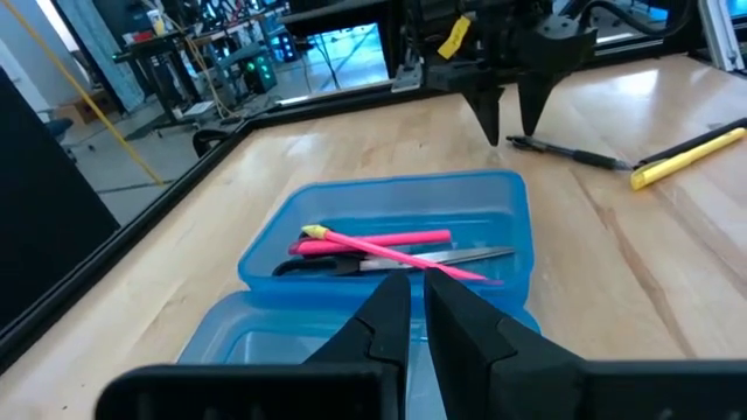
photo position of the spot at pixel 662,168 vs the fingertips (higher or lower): higher
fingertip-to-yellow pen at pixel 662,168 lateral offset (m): right 0.237
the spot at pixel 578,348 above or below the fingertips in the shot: below
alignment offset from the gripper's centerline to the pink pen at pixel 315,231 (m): left 0.063, down 0.070
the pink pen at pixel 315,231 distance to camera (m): 0.327
